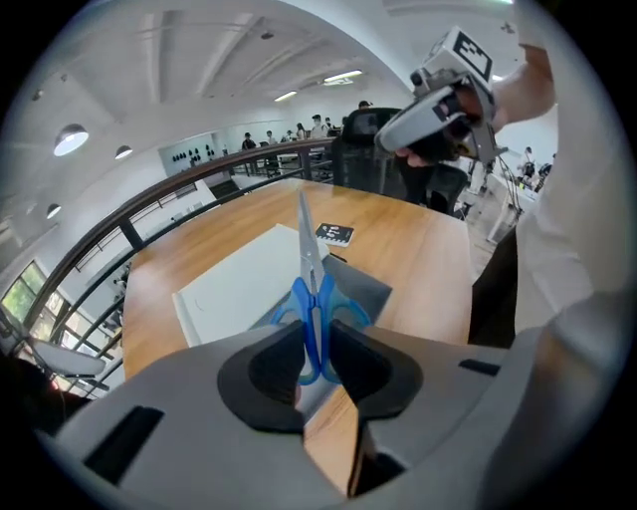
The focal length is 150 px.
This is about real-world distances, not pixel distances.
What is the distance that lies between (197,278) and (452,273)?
534 millimetres

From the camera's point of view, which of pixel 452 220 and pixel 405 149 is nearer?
pixel 405 149

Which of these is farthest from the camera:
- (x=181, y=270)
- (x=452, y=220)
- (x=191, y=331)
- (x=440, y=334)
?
(x=452, y=220)

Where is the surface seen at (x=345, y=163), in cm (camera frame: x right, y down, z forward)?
(15.3, -46.6, 72.9)

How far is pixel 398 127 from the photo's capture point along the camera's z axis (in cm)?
11.3

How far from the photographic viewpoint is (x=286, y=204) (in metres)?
0.605

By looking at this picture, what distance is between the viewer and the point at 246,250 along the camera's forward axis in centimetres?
27.3

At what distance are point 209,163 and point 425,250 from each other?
103.6 centimetres

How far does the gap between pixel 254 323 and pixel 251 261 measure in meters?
0.114

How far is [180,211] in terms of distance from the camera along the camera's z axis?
423.0 centimetres

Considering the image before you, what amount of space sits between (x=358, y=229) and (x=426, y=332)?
31.0 centimetres

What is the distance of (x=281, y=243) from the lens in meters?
0.279

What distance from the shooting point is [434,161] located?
157 mm

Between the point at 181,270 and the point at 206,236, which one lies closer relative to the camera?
the point at 181,270

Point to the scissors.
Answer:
[311, 254]

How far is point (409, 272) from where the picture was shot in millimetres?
297

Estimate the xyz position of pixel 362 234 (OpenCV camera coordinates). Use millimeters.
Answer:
(128, -46, 410)

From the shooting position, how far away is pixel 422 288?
0.863 ft
